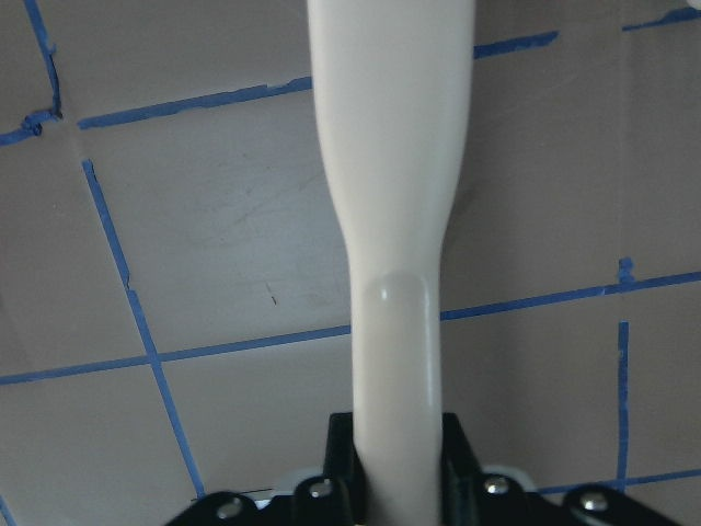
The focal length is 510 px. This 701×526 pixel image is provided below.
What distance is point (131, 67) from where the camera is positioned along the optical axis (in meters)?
0.432

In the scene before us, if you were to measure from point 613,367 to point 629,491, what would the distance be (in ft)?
0.565

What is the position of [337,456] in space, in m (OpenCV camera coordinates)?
(-0.004, 0.049, 0.131)

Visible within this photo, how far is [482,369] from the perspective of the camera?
0.532 meters

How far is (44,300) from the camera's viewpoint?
508 millimetres

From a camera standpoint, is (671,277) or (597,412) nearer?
(671,277)

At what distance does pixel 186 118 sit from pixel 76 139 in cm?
10.3

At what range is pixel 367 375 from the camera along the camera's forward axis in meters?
0.136

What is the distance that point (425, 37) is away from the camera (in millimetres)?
129

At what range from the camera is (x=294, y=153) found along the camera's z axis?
0.457m

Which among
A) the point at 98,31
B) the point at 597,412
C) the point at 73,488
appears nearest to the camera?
the point at 98,31

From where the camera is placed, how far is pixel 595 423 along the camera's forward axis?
1.819ft

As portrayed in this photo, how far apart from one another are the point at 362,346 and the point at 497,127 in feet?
1.191

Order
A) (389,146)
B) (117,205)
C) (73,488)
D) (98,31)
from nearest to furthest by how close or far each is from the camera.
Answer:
(389,146) → (98,31) → (117,205) → (73,488)

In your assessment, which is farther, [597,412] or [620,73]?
[597,412]

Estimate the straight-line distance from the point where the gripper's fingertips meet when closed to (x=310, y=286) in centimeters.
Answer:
34.7

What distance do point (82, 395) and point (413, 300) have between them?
529 millimetres

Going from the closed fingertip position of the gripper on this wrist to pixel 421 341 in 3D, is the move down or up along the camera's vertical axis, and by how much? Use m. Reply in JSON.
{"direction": "up", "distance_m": 0.037}

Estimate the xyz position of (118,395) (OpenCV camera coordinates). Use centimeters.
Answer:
(-25.2, 14.0, 54.6)

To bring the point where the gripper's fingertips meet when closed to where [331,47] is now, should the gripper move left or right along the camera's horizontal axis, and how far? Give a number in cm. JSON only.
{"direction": "left", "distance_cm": 1.8}

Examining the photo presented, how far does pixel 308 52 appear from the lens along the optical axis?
42.7 cm

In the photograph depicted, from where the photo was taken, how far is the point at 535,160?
1.498ft

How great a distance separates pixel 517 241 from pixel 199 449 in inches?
16.16

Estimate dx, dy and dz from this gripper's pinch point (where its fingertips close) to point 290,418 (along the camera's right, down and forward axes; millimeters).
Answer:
(-81, 110, 395)

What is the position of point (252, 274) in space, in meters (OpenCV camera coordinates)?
(-0.099, 0.009, 0.497)

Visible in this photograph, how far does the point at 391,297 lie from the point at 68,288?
0.470 meters

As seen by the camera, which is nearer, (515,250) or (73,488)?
(515,250)
